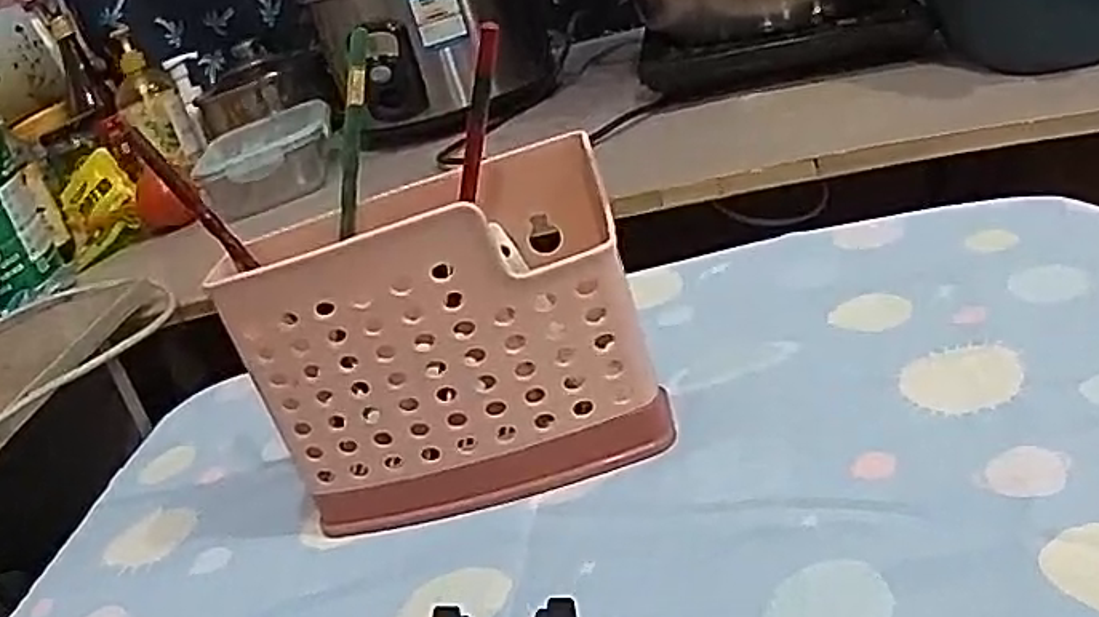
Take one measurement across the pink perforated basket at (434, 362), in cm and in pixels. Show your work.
Physical size ≈ 18.0 cm
Opposite edges: (268, 403), (629, 288)
Size in pixels = √((629 - 268)² + (403 - 288)²) = 379 px
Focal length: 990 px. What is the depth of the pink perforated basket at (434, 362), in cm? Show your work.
Depth = focal length × physical size / size in pixels = 990 × 18.0 / 379 = 47.0 cm
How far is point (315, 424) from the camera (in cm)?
47.4
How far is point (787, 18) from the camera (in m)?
0.833
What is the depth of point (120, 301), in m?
0.792
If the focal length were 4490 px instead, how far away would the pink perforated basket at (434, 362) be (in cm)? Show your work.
Depth = focal length × physical size / size in pixels = 4490 × 18.0 / 379 = 213.2 cm
